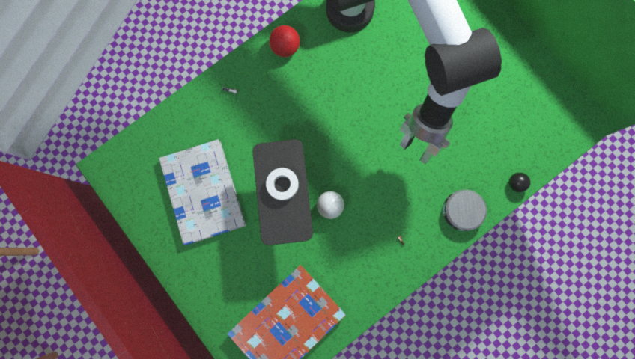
| nearest pick (the ball at [519, 182], point [582, 320]) | the ball at [519, 182] |
| point [67, 171] to the can at [464, 210] depth separation | 0.808 m |
| point [408, 328] z distance from camera | 1.698 m |
| measured depth of point [222, 157] | 1.009 m |
| closest to lens, point [177, 198] or point [624, 140] | point [177, 198] |
| line length the ball at [519, 182] to the can at [464, 210] | 0.128 m |
| lens-to-point [202, 176] distance | 1.004 m |
